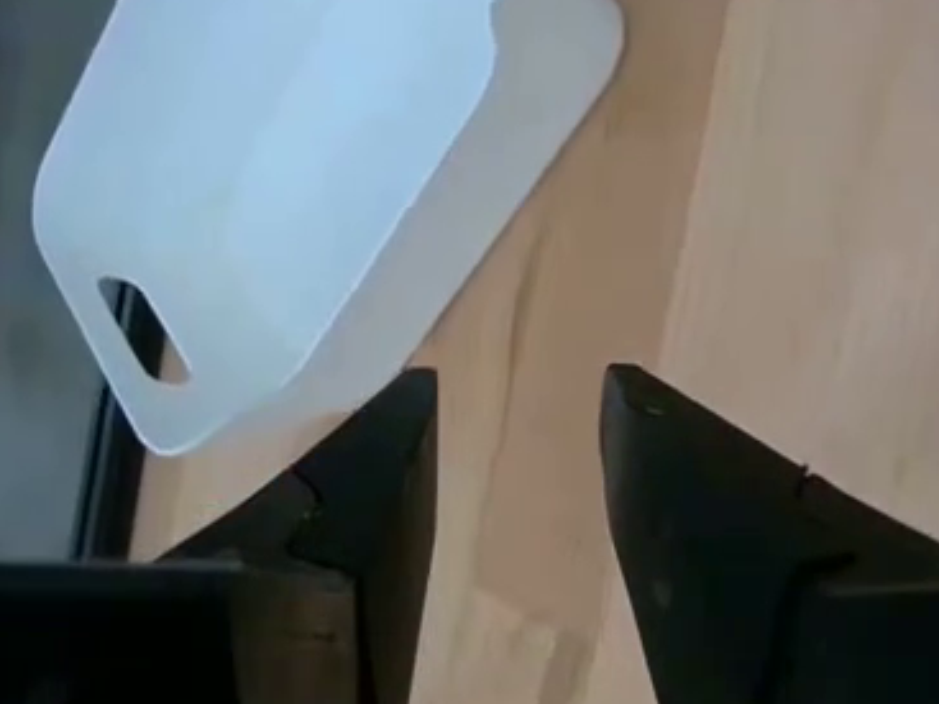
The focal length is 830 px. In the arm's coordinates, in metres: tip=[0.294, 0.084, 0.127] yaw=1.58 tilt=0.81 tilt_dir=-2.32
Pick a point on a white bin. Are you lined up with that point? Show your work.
White bin: pixel (349, 70)
Going straight down, the gripper lands at: (800, 412)
Error right in the picture ≈ -0.160 m
Error up in the picture ≈ 0.133 m
Picture right, in the arm's axes = (cos(yaw), sin(yaw)) = (cos(1.58), sin(1.58)) = (-0.009, 1.000)
Picture up, in the arm's axes = (-sin(yaw), cos(yaw)) = (-1.000, -0.009)
Move = error right × picture right + error up × picture up = -0.160 × (-0.009, 1.000) + 0.133 × (-1.000, -0.009) = (-0.132, -0.161) m
Goal = tip + move = (0.294, 0.084) + (-0.132, -0.161) = (0.162, -0.077) m
Distance to move = √((-0.132)² + (-0.161)²) = 0.208 m
Lined up (within 0.02 m)? 0.208 ≥ 0.02, so no
